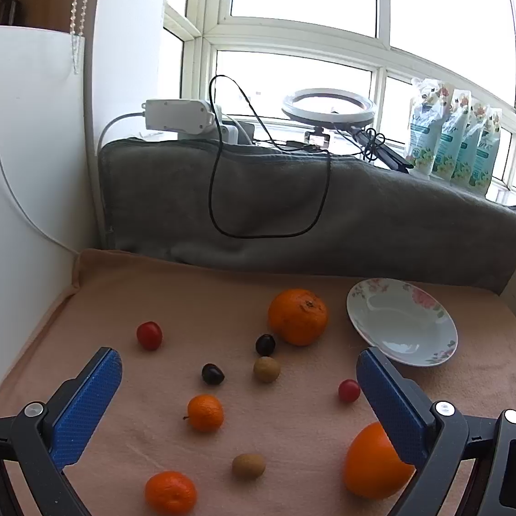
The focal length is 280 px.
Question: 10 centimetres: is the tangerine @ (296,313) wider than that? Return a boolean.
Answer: false

